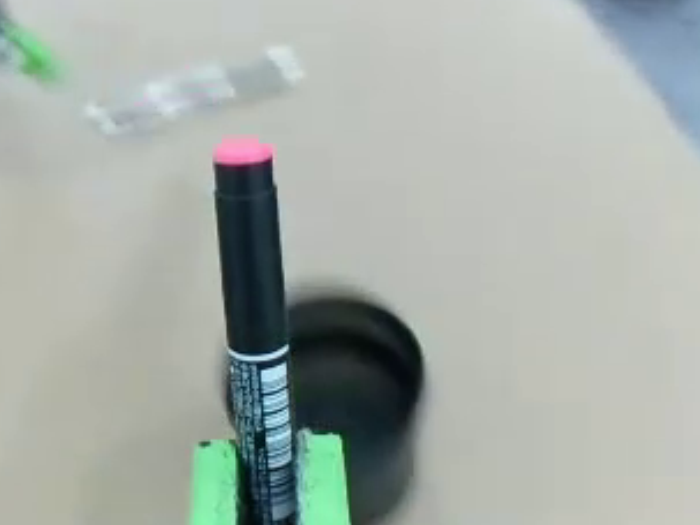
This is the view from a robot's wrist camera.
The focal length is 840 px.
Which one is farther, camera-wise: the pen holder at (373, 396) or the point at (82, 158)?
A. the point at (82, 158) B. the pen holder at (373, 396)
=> A
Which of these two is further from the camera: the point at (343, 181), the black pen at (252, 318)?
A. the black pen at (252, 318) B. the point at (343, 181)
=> B
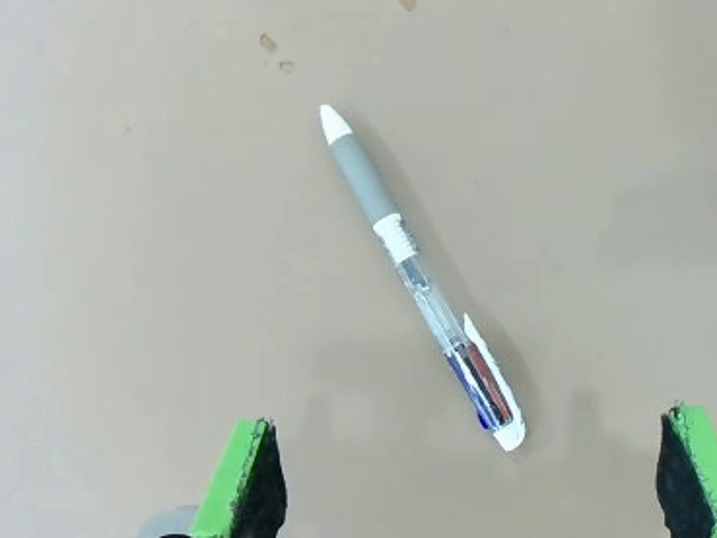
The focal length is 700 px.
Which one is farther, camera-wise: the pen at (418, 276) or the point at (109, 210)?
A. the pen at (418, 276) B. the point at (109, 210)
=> B
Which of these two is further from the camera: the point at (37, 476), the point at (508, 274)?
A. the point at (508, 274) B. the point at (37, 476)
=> B
